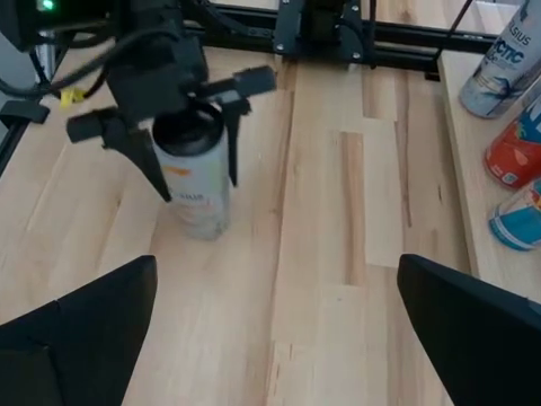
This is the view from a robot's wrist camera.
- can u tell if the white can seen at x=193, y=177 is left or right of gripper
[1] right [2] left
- 2
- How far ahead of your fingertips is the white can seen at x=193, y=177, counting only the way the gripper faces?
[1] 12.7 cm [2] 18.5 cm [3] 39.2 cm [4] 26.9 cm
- 2
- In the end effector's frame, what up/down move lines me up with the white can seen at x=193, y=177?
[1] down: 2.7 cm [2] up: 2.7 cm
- 1
